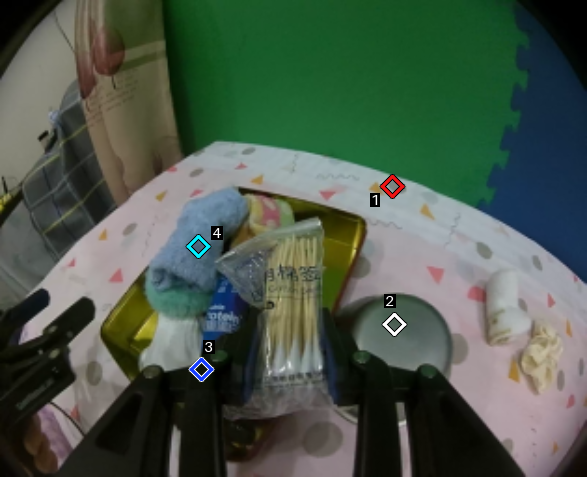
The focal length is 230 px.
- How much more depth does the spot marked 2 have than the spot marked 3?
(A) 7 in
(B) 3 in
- (B) 3 in
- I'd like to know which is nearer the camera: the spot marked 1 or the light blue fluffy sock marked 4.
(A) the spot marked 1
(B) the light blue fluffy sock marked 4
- (B) the light blue fluffy sock marked 4
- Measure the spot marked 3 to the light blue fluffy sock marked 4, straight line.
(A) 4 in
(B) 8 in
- (A) 4 in
